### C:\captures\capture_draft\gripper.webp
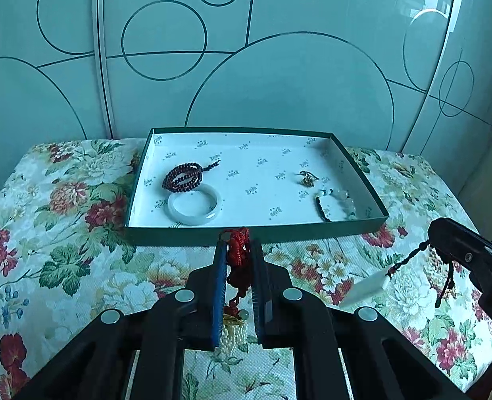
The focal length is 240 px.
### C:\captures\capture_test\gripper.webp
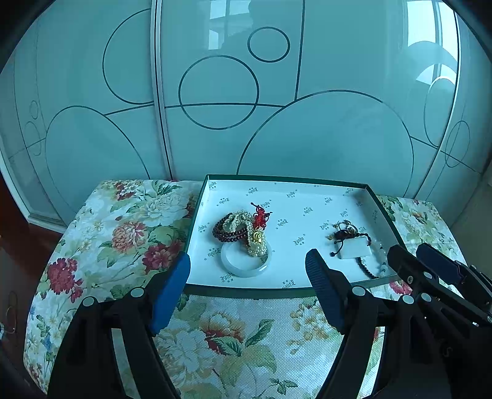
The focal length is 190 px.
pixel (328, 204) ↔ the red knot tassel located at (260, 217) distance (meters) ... 0.154
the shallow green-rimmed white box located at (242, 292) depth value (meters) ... 0.190
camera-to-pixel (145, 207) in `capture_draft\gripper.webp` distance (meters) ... 0.299
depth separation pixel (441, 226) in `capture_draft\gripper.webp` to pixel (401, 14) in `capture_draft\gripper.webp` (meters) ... 0.192
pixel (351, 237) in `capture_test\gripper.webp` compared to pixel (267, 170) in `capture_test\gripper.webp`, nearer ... pixel (351, 237) in `capture_test\gripper.webp`
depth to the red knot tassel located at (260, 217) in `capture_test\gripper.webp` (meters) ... 0.279
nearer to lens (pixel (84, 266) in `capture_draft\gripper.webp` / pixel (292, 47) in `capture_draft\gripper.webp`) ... pixel (84, 266) in `capture_draft\gripper.webp`
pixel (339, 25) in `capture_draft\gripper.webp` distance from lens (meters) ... 0.336
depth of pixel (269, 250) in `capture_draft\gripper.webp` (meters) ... 0.283
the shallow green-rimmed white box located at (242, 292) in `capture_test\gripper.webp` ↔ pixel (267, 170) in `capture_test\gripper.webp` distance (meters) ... 0.282
